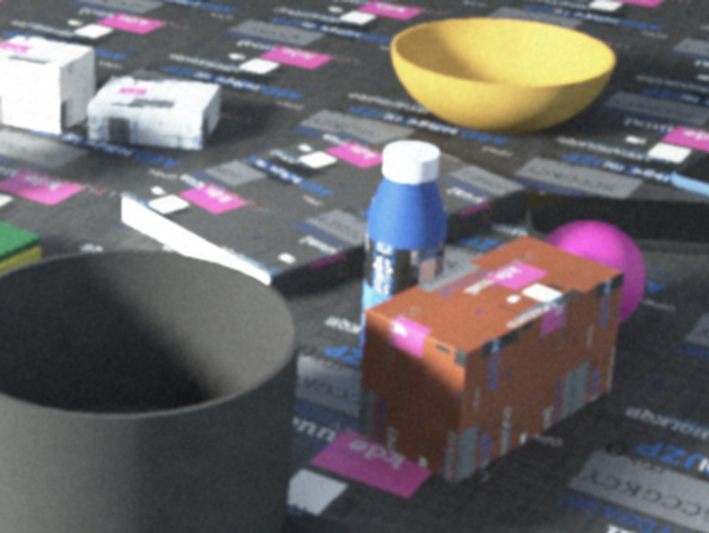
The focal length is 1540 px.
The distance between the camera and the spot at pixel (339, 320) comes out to 0.948 m.
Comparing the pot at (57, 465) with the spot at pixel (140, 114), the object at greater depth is the spot at pixel (140, 114).
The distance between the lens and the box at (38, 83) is 1.201 m.
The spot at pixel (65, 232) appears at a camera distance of 1.044 m.
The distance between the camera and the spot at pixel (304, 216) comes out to 1.038 m.
